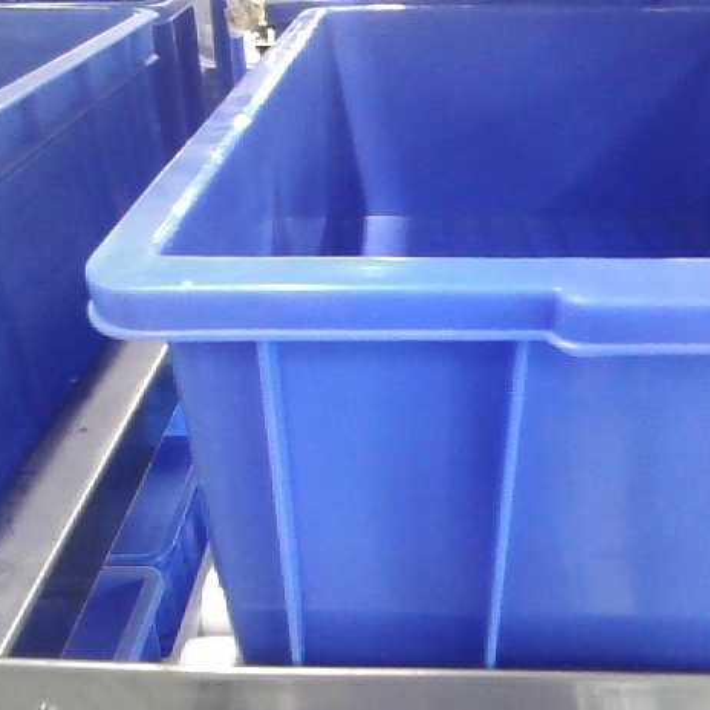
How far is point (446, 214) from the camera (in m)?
0.650
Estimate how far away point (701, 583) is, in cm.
25.1
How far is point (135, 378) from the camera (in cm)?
40.6
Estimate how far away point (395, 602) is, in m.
0.257
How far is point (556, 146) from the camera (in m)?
0.620
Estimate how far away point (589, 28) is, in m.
0.579
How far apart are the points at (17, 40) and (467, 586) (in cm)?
52.5
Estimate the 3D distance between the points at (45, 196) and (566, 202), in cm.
41.3
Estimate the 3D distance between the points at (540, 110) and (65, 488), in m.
0.458
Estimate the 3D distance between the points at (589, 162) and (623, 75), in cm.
7.1
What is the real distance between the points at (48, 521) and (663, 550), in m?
0.244
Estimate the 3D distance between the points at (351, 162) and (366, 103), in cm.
5.1
